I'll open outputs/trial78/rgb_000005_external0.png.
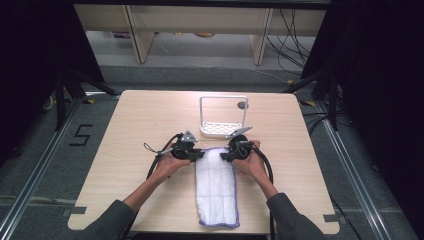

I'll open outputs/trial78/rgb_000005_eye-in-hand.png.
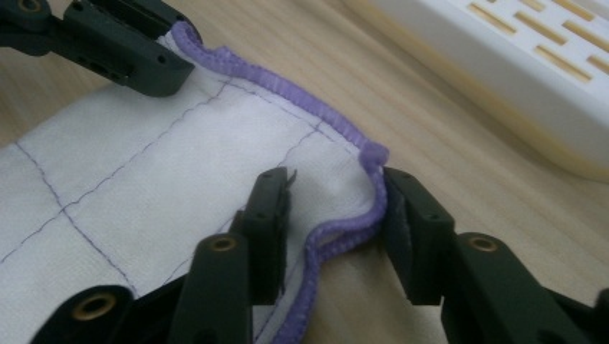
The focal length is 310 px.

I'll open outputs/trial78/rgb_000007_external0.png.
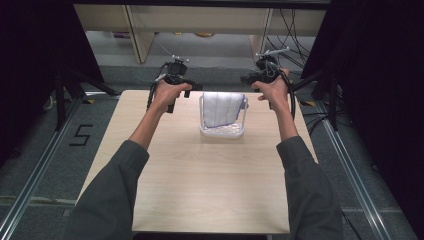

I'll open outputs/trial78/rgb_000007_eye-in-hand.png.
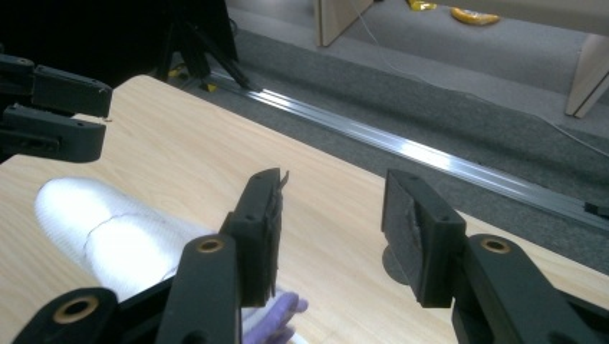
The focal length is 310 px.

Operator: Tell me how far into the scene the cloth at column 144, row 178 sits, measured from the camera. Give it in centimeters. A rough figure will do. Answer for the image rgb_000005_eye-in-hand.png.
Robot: That's 10 cm.
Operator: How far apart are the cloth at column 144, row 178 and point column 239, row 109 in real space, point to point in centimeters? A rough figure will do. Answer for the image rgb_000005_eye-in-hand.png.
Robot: Close to 4 cm.
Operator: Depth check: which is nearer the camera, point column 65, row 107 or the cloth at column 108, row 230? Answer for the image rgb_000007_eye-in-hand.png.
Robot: the cloth at column 108, row 230
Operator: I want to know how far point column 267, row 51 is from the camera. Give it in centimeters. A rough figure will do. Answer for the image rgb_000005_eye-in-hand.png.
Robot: The depth is 15 cm.
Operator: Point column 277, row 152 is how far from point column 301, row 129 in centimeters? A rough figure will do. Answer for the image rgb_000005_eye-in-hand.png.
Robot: Straight line: 1 cm.
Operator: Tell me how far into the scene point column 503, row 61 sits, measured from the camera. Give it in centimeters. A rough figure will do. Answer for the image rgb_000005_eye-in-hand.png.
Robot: Somewhere near 11 cm.
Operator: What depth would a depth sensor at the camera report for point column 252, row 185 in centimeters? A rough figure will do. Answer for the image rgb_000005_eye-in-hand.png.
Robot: Maybe 10 cm.
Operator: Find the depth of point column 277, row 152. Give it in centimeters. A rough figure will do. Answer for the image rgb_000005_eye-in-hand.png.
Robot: That's 10 cm.
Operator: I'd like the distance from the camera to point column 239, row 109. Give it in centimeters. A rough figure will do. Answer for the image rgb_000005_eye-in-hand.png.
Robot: Approximately 11 cm.
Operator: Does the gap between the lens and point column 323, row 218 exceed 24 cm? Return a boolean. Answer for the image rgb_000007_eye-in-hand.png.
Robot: true
